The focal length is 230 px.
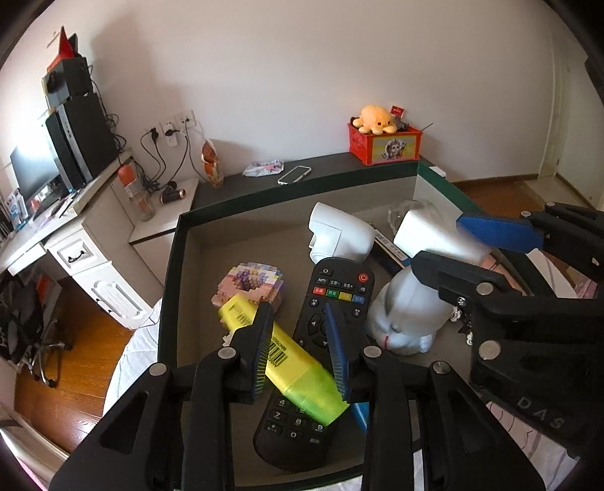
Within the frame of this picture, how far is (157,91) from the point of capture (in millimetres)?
722

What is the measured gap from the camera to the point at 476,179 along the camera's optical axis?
145.8cm

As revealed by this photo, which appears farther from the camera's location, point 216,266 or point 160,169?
point 160,169

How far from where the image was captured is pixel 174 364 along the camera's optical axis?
0.12 meters

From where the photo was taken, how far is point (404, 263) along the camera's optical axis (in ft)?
0.58

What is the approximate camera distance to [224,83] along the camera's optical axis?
795 millimetres

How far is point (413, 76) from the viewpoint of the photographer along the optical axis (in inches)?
34.72

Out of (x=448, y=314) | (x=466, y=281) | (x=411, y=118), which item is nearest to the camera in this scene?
(x=466, y=281)

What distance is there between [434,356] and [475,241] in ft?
0.31

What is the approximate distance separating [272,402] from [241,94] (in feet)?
3.58

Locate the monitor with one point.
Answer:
(32, 174)

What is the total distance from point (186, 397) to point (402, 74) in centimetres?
139.4

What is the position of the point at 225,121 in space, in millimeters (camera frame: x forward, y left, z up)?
(918, 323, 578)

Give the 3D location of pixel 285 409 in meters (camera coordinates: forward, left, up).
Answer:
(0.109, 0.006, -0.092)

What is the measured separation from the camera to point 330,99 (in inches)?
37.11

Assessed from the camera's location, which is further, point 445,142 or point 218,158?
point 445,142

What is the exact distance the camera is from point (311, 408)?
9.9 cm

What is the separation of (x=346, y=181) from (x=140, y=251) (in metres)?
0.95
